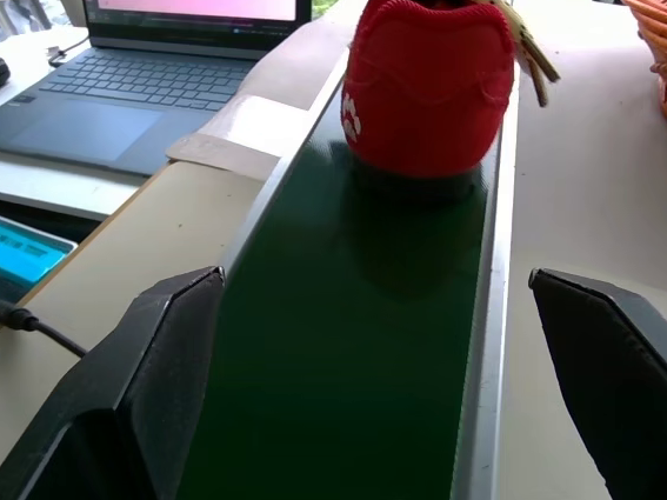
> I'd like the distance from the camera to pixel x=179, y=226. Give it in inches. A rough figure will do.
10 inches
> Does pixel x=55, y=104 appear closer to the camera than pixel x=215, y=304 in this picture? (yes/no)
no
> Checking: how far is pixel x=646, y=388 from pixel x=179, y=226? Give it in inches. A rough figure will do.
9 inches
